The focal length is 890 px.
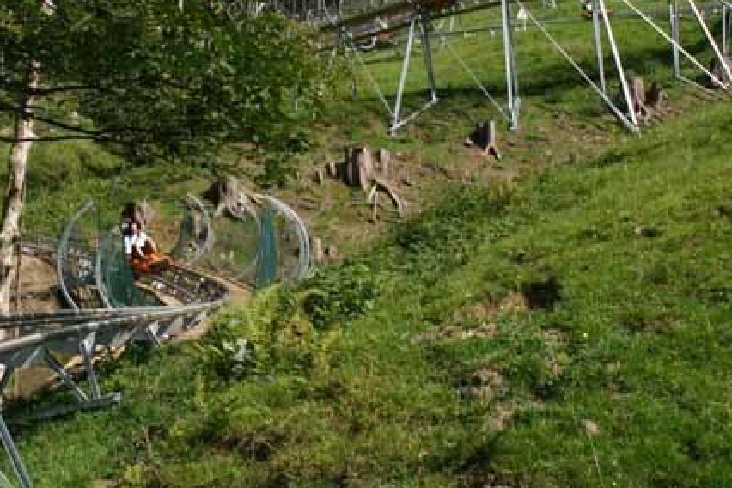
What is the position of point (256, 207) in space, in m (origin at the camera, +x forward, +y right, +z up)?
(17.30, -2.16, 0.74)

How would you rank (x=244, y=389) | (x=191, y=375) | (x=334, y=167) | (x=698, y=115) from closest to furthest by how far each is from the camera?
(x=244, y=389)
(x=191, y=375)
(x=698, y=115)
(x=334, y=167)

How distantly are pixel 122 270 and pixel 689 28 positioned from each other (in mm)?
22538

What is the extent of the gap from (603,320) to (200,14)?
4306mm

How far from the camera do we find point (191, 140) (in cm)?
801

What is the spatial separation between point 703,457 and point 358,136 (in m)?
17.5

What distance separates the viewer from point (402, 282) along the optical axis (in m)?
9.70

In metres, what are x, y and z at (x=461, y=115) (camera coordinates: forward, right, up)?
(23.07, 2.41, 3.33)

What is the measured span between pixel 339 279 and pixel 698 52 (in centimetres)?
2065

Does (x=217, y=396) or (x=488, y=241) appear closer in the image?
(x=217, y=396)

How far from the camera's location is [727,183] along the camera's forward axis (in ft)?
30.5

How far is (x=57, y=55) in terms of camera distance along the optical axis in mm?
7157

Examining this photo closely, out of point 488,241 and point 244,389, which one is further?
point 488,241

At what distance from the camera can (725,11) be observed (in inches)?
1018

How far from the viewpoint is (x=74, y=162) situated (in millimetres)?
23381

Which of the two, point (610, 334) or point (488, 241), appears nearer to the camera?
point (610, 334)

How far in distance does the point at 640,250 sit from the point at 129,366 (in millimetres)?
6025

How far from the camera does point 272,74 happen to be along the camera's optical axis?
783cm

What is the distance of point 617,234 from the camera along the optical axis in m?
8.94

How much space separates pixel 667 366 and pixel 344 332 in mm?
2963

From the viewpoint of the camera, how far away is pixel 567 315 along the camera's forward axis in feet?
24.7

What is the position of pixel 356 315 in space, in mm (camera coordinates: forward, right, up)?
(9043, -114, -703)

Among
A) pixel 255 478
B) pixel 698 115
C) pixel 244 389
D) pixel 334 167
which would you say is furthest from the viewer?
pixel 334 167
